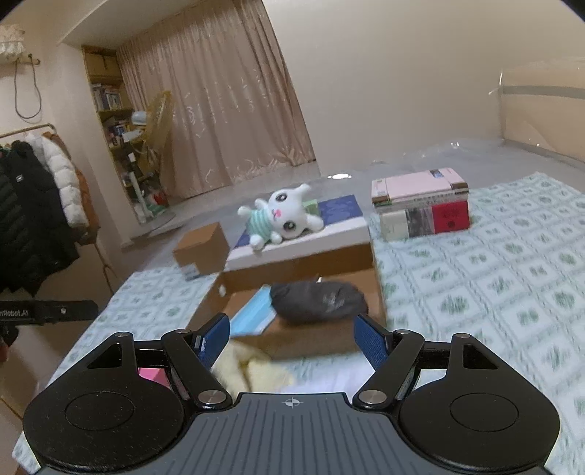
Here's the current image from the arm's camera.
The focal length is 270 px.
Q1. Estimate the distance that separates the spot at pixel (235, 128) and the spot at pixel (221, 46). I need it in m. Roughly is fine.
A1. 0.7

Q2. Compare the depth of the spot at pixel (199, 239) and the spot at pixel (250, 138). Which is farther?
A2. spot at pixel (250, 138)

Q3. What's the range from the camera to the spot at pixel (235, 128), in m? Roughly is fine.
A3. 2.0

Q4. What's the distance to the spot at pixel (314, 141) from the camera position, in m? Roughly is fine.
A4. 1.4

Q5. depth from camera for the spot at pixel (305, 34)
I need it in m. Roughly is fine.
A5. 1.1

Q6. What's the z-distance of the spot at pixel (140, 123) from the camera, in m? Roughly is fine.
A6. 1.6

